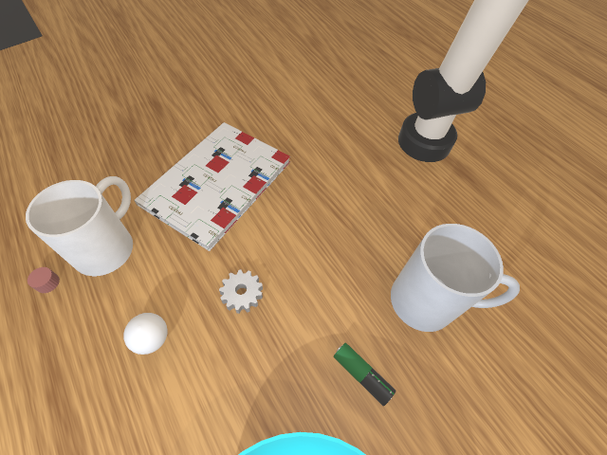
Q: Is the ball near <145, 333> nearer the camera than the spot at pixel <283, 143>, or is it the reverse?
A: The ball near <145, 333>
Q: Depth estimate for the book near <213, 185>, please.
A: 0.500 m
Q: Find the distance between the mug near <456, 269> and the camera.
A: 0.414 m
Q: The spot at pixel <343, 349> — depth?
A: 0.380 m
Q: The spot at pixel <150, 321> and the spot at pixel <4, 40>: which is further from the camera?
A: The spot at pixel <4, 40>
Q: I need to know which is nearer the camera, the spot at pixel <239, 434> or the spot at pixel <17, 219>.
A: The spot at pixel <239, 434>
